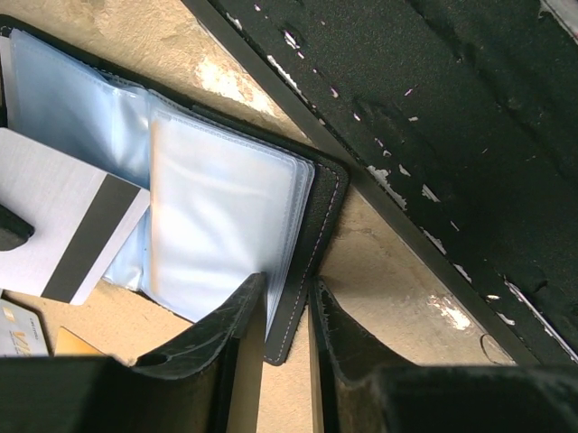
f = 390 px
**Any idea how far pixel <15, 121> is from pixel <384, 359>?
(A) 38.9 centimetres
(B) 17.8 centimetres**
B

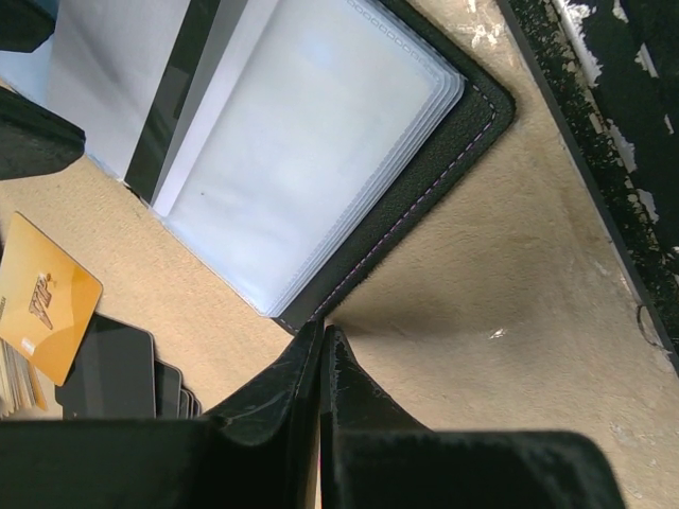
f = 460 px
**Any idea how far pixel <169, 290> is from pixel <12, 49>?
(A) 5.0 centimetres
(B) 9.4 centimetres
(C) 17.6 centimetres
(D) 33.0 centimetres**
B

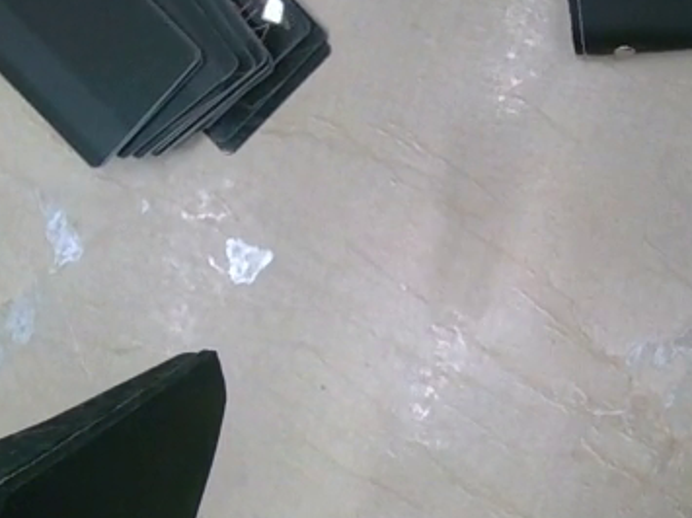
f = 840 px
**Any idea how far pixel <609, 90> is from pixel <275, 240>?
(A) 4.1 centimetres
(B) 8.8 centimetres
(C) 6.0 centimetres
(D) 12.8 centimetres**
D

